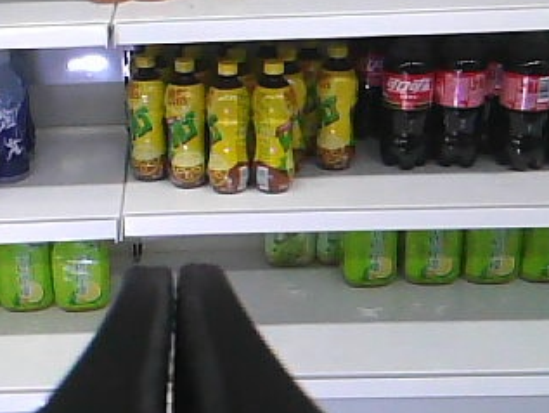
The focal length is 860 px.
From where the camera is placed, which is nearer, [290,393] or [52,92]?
[290,393]

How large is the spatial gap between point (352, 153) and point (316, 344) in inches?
12.33

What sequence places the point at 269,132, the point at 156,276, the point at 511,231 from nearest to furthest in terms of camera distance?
1. the point at 156,276
2. the point at 269,132
3. the point at 511,231

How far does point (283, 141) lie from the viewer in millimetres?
1298

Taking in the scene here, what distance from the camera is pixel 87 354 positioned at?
0.090m

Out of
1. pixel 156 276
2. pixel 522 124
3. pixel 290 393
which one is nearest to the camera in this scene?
pixel 290 393

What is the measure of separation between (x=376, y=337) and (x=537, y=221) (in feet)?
1.040

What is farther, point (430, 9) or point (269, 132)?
point (269, 132)

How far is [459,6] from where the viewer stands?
3.909ft

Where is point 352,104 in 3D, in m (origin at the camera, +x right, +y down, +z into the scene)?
(0.123, -0.162, 1.379)

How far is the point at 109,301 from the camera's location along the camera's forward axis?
152.3 centimetres

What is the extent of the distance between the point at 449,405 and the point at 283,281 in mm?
349

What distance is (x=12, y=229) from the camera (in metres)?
1.249

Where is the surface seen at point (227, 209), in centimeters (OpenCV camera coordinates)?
(-7.1, 0.4, 129.3)

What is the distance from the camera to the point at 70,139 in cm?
151.9

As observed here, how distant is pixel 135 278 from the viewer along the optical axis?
10.9cm

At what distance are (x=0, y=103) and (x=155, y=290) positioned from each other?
128.5 centimetres

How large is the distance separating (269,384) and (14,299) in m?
1.471

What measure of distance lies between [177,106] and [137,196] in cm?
15.8

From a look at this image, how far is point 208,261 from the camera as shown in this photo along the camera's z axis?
164.1 cm

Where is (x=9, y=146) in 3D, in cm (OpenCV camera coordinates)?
(-42.9, -9.4, 135.0)

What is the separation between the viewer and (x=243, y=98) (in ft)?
4.185

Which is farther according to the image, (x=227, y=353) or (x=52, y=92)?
(x=52, y=92)
